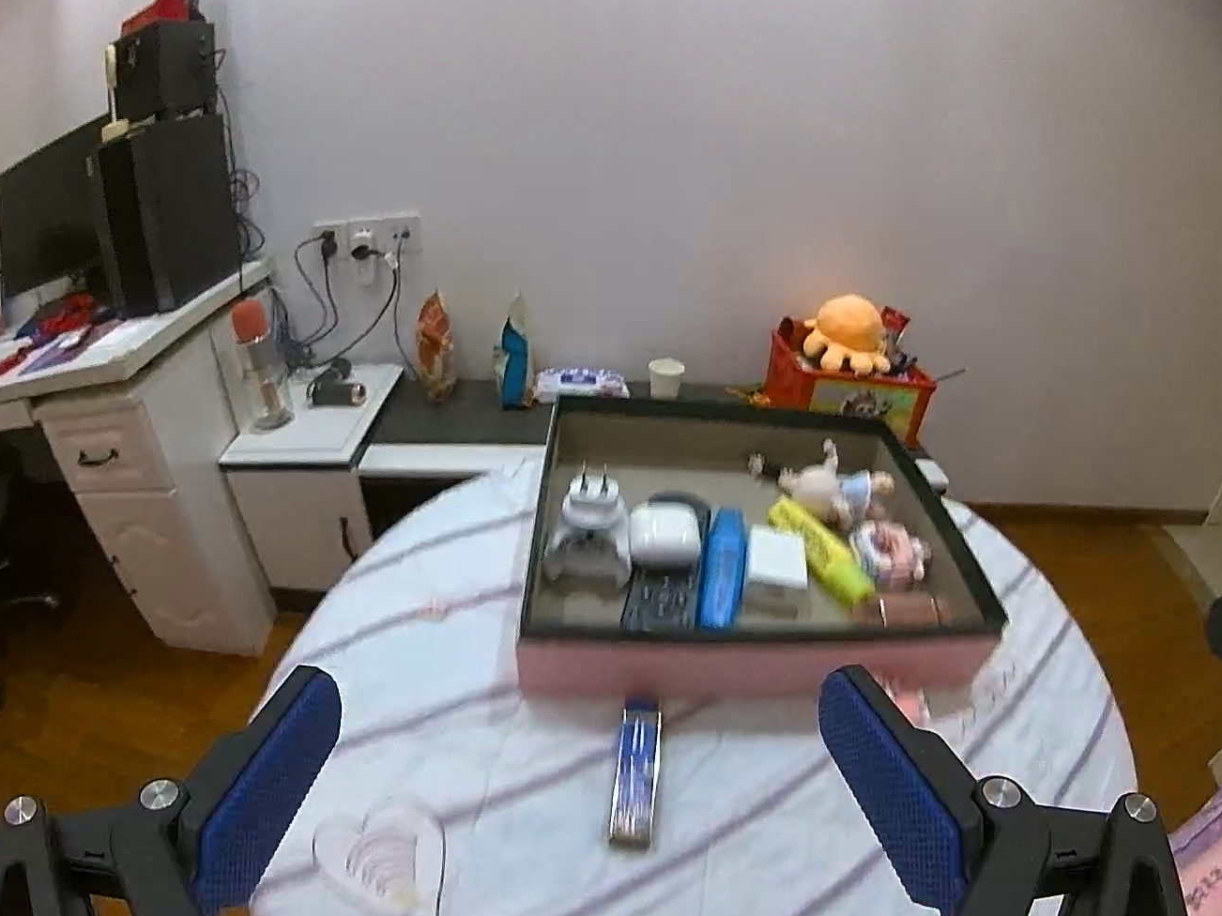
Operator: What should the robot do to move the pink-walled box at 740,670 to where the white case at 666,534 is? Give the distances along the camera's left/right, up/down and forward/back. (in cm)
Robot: left: 2.9, up: 6.7 and forward: 6.4
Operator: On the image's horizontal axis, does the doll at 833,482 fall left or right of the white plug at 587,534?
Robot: right
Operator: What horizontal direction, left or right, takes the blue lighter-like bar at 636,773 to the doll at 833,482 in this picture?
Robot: right
